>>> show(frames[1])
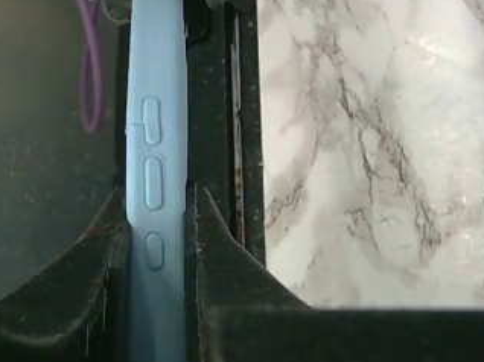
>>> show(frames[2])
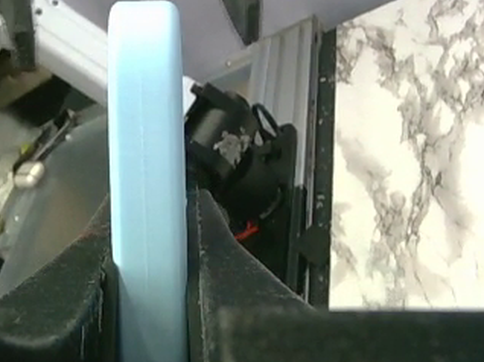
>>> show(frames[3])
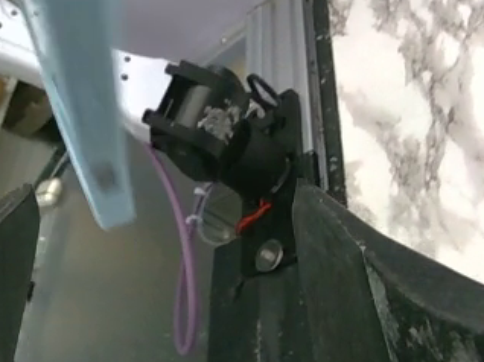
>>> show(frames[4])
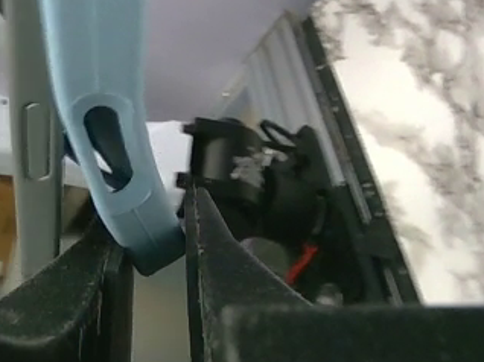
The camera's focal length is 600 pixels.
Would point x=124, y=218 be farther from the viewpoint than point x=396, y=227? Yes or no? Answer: no
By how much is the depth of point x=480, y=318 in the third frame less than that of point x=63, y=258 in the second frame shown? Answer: 1.0 inches
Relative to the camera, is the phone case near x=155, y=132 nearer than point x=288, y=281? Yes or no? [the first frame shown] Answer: yes
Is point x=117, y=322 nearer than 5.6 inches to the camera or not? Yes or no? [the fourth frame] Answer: yes
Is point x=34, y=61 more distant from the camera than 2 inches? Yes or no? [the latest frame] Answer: yes
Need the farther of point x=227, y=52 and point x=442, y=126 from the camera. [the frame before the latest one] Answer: point x=227, y=52
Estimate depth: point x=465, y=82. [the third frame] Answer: 18.8 inches
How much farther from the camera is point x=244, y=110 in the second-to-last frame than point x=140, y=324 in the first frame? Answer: 15.9 inches
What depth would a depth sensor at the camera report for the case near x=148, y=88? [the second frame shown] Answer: 3.7 inches
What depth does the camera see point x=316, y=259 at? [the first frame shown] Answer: 15.5 inches
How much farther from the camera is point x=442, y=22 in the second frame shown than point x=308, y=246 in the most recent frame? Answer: 3.4 inches
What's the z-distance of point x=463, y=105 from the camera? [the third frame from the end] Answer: 21.9 inches
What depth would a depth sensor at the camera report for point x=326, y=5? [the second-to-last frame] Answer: 26.3 inches
